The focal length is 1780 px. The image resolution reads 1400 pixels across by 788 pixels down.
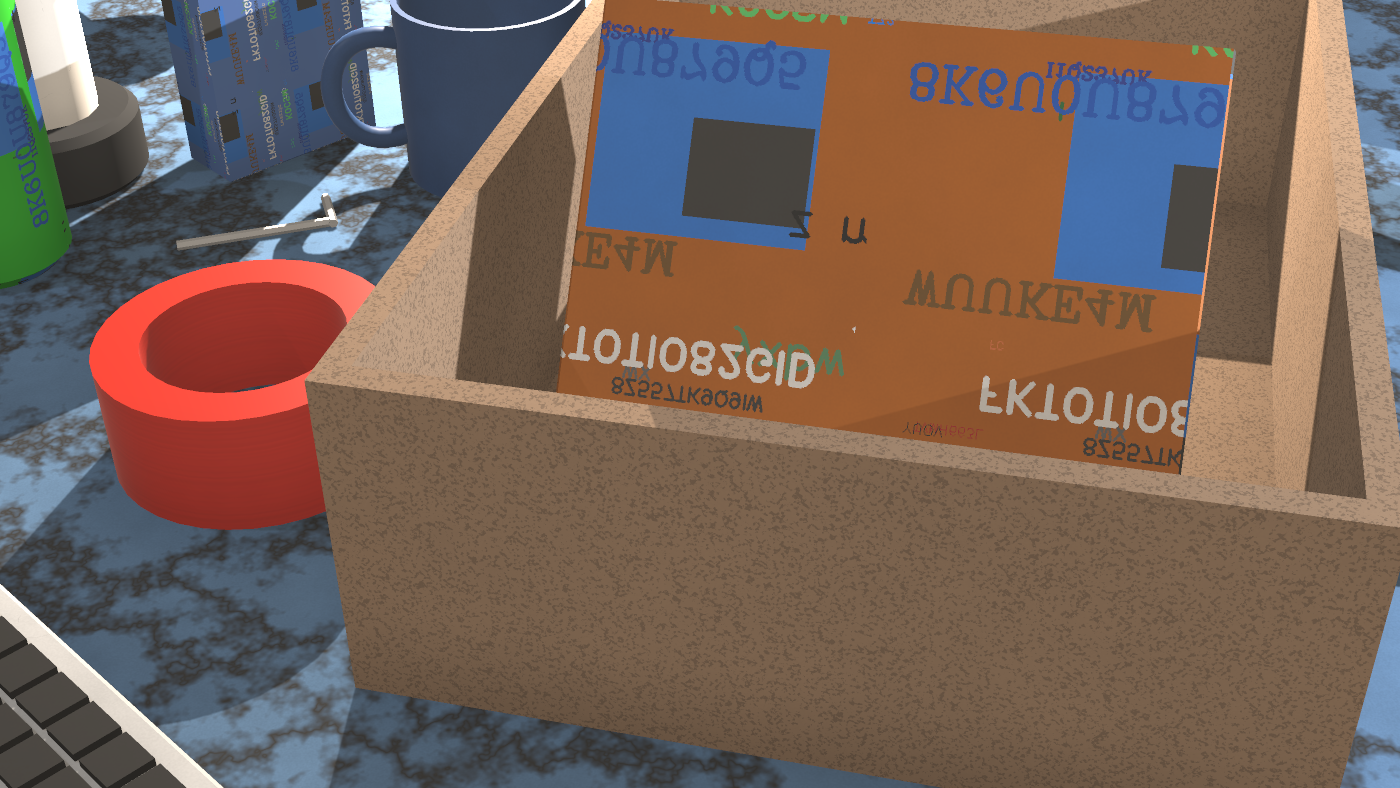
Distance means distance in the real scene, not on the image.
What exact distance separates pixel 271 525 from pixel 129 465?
0.183ft

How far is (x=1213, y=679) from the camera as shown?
0.49m

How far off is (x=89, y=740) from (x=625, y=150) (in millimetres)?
249

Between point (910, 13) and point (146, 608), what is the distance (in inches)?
16.96

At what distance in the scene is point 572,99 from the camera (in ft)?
2.27

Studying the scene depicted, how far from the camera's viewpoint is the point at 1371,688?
1.873 feet

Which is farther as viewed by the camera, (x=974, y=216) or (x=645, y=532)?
(x=974, y=216)

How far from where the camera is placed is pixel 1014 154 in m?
0.56

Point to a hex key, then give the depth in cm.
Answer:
(265,231), 81.8 cm

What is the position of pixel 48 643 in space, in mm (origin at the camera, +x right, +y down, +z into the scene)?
(-210, 80, 575)

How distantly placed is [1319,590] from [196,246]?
0.54 m

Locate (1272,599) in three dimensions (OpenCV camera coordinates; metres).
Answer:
(0.151, 0.054, 0.470)

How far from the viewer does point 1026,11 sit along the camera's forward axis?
803mm

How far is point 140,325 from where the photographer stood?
669 millimetres

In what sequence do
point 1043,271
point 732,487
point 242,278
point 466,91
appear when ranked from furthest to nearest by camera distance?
point 466,91, point 242,278, point 1043,271, point 732,487

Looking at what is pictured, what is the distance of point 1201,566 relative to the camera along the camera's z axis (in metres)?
0.47

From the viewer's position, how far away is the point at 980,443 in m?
0.56

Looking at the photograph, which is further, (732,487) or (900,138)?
(900,138)
